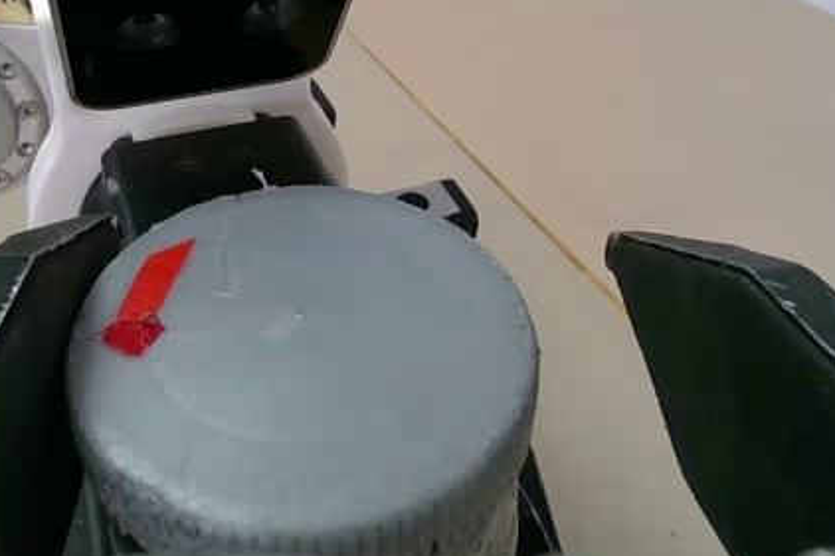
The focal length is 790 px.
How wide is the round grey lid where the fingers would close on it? 45 millimeters
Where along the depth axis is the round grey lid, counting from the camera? 74 millimeters
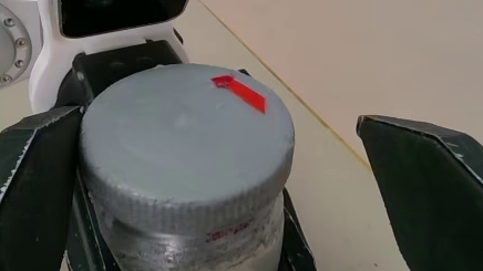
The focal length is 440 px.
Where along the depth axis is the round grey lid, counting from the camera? 86 millimeters
